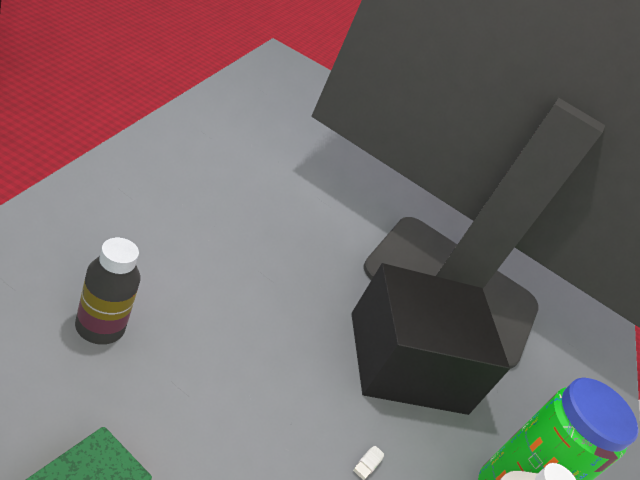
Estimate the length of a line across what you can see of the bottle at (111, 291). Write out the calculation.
True span ~ 4.4 cm
Opposite edges: (83, 284), (134, 297)
Span in pixels = sqrt((134 - 83)**2 + (297 - 284)**2) = 53 px
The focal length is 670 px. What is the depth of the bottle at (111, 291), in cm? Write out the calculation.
Distance from the camera = focal length * true span / span in pixels = 670 * 4.4 / 53 = 55.6 cm
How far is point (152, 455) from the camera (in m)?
0.541
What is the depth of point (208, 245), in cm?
74.9
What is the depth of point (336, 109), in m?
0.822
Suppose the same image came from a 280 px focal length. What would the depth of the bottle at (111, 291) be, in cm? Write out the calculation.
Distance from the camera = focal length * true span / span in pixels = 280 * 4.4 / 53 = 23.2 cm
